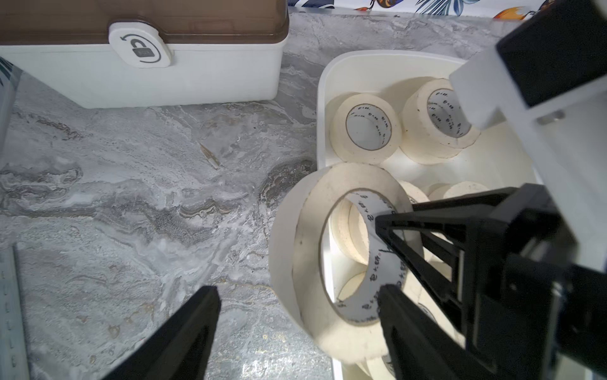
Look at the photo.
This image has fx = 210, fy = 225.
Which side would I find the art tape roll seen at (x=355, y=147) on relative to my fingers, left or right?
right
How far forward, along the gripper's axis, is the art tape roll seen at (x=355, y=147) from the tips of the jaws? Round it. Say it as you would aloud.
twenty-six centimetres
